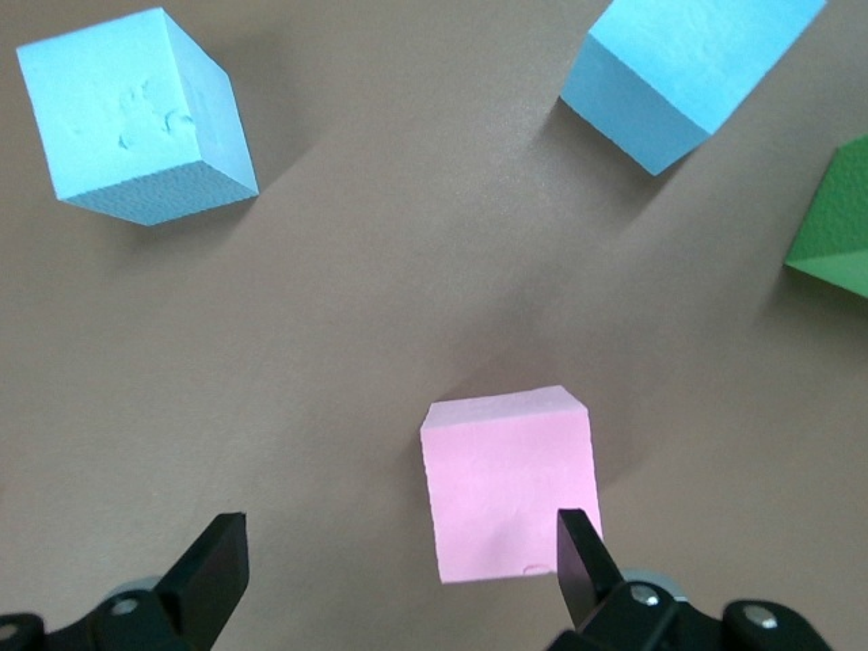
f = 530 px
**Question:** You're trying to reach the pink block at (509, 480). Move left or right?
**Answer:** Right.

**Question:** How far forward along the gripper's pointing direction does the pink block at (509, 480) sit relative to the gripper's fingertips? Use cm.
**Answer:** 3.1 cm.

